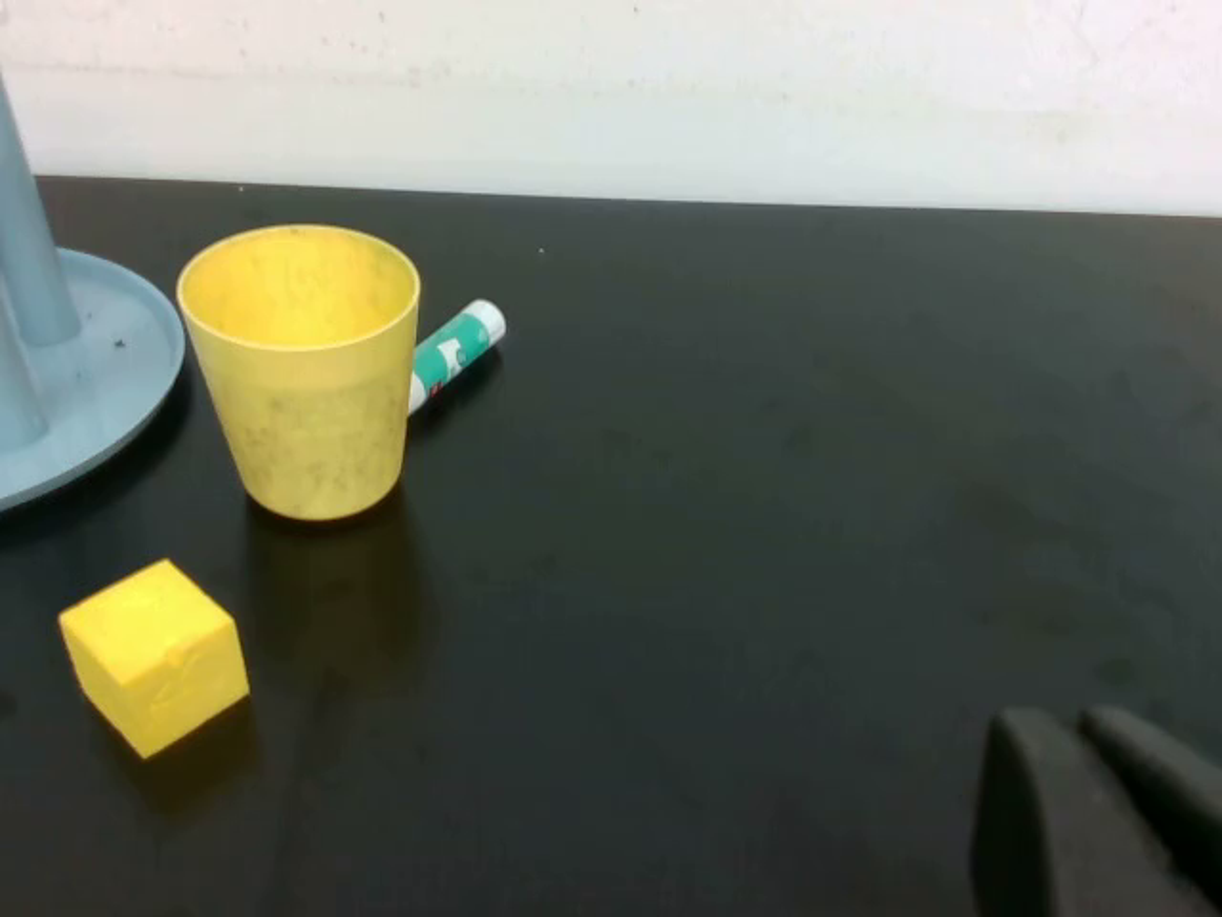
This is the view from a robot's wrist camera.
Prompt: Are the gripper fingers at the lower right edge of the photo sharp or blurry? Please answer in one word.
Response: Blurry

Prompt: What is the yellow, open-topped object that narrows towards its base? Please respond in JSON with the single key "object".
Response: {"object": "cup"}

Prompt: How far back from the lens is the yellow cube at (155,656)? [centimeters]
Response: 31.5

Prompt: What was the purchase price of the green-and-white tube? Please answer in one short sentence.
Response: The price of the tube cannot be determined from the photo.

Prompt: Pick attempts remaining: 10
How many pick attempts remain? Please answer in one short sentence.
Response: There are 10 pick attempts remaining.

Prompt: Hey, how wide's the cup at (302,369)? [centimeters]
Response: 6.5

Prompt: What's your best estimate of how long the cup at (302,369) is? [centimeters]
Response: 10.2

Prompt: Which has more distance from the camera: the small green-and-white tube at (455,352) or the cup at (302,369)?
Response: small green-and-white tube

